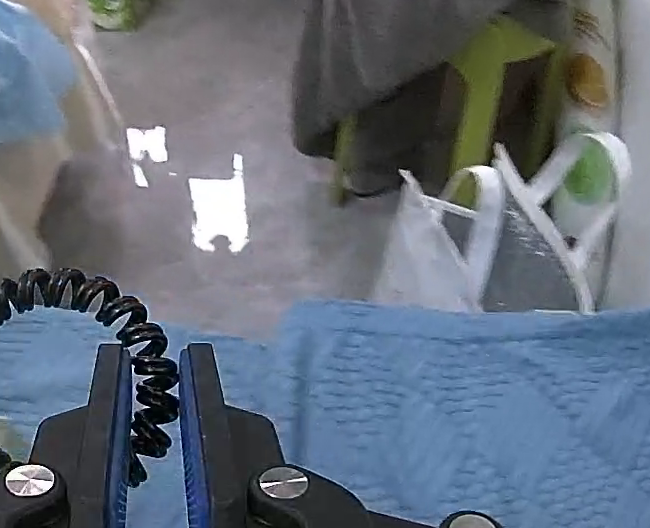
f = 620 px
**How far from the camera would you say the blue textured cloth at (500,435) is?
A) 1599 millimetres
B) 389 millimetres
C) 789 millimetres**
B

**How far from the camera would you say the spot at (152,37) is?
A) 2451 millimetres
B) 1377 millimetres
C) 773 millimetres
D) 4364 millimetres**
B

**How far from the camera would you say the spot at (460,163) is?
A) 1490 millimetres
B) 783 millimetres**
B

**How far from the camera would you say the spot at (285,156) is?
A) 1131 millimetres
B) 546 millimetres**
A

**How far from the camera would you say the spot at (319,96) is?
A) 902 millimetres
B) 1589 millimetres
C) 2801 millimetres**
A

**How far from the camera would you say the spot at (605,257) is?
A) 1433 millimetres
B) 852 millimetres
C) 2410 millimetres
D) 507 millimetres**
B

